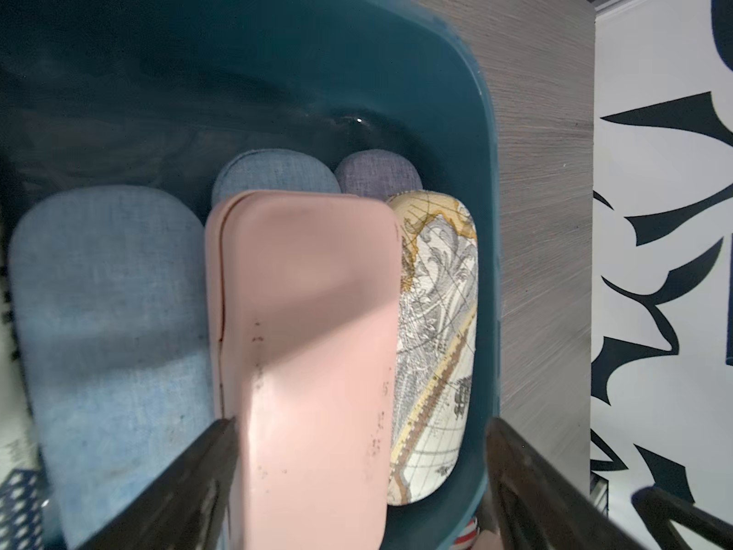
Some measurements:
The picture puts the spot at (x=432, y=204) at a depth of 140 mm.
Looking at the spot at (x=222, y=261) and the spot at (x=575, y=330), the one further back is the spot at (x=575, y=330).
The spot at (x=445, y=58) and the spot at (x=432, y=204) sit about 64 mm from each other.
The picture puts the spot at (x=521, y=367) at a depth of 365 mm.
The distance between the lens and the spot at (x=17, y=484) is 86 mm.
The depth at the spot at (x=445, y=58) is 141 mm.
